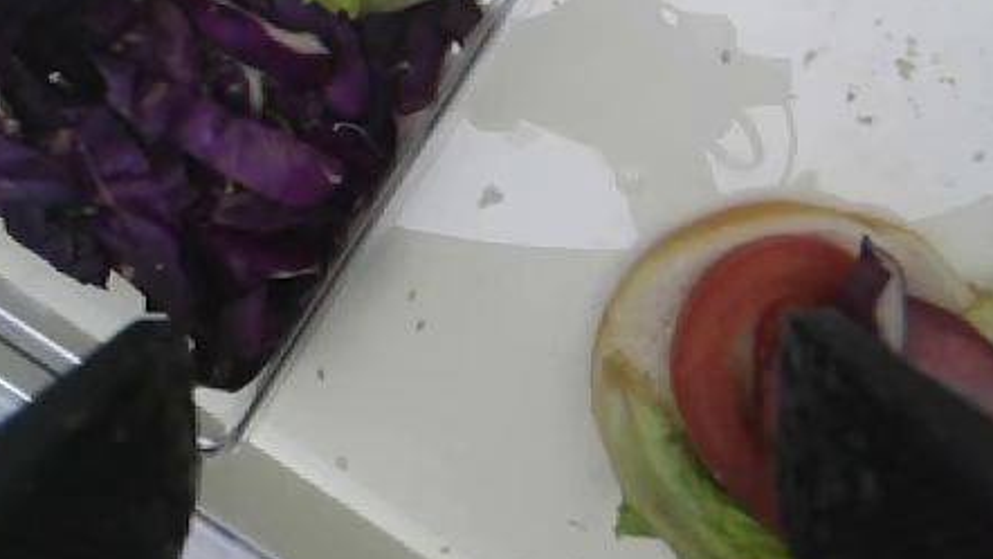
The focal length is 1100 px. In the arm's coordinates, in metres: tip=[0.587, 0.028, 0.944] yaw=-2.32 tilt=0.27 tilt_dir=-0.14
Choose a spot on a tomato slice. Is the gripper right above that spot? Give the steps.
Tomato slice: pixel (729, 324)
Where the gripper would land: (572, 160)
Gap right in the picture ~ 0.036 m
Gap up in the picture ~ -0.031 m
Picture right, in the arm's axes = (cos(yaw), sin(yaw)) = (cos(-2.32), sin(-2.32)) = (-0.681, -0.732)
Picture up, in the arm's axes = (-sin(yaw), cos(yaw)) = (0.732, -0.681)
Move = gap right * picture right + gap up * picture up = 0.036 * (-0.681, -0.732) + (-0.031) * (0.732, -0.681) = (-0.047, -0.005) m
Goal = tip + move = (0.587, 0.028) + (-0.047, -0.005) = (0.540, 0.023) m
Distance to move = sqrt((-0.047)**2 + (-0.005)**2) = 0.047 m
Lined up (within 0.02 m)? 0.047 >= 0.02, so no
